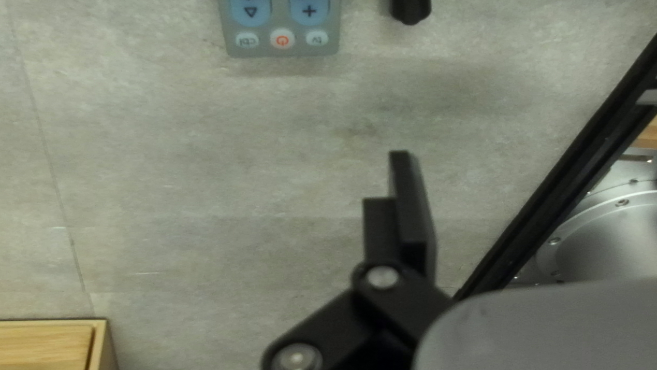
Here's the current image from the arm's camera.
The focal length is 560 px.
(1) Along the viewing direction, how far away is the spot at pixel column 613, row 228?
[a] 27.2 in
[b] 8.0 in
[c] 14.7 in
[d] 4.3 in
Solution: [c] 14.7 in
(2) The spot at pixel column 369, row 271 — depth?
[a] 7.9 in
[b] 4.3 in
[c] 14.5 in
Solution: [b] 4.3 in
(3) If I'm looking through this camera, how far away is the spot at pixel column 601, row 295?
[a] 1.5 in
[b] 3.1 in
Solution: [b] 3.1 in
(4) Tell me the distance from the viewpoint to the spot at pixel column 228, row 280.
[a] 33.1 in
[b] 8.5 in
[c] 16.8 in
Solution: [c] 16.8 in
(5) Estimate the camera's range to the spot at pixel column 470, row 270.
[a] 36.9 in
[b] 76.8 in
[c] 159.8 in
[d] 17.7 in
Solution: [d] 17.7 in
